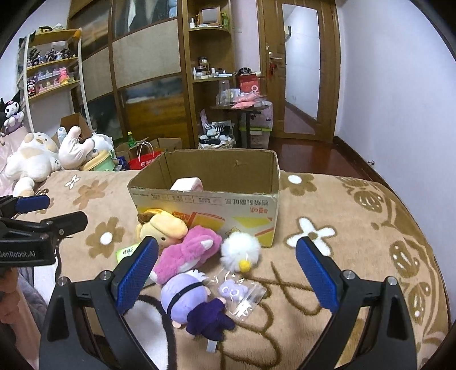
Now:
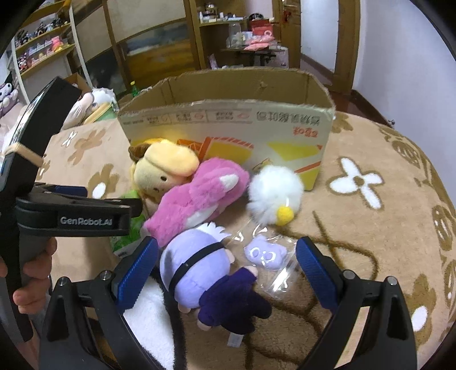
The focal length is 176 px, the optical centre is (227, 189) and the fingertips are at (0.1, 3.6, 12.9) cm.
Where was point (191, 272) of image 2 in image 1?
[182, 298]
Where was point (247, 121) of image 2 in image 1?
[219, 204]
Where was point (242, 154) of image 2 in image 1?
[217, 224]
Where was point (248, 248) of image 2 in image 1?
[220, 287]
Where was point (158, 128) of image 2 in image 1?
[159, 202]
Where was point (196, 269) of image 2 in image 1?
[185, 296]
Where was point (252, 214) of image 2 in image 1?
[224, 264]
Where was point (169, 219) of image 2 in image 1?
[168, 266]
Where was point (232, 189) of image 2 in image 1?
[209, 249]
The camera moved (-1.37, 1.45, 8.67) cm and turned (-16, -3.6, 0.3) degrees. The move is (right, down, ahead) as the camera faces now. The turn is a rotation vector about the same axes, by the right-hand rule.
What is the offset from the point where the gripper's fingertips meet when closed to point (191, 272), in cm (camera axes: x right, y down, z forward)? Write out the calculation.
Same point in image 1: (182, 298)
Lens distortion: too large to triangulate
Depth: about 11.4 cm
Right of the camera: about -2.6 cm
Down from the camera: about 6.0 cm
From the fingertips = (right, down, depth) - fingertips = (-2.6, 6.0, 11.4) - (0.1, 3.6, 12.9) = (-2.7, 2.4, -1.5) cm
Would the fingertips close on that exact spot? no
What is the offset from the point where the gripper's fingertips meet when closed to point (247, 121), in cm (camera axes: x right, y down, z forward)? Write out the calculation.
Same point in image 1: (219, 204)
Lens distortion: too large to triangulate
Depth: about 14.7 cm
Right of the camera: about 1.8 cm
Down from the camera: about -6.0 cm
From the fingertips = (right, down, depth) - fingertips = (1.8, -6.0, 14.7) - (0.1, 3.6, 12.9) = (1.7, -9.6, 1.8) cm
Would the fingertips close on that exact spot? no
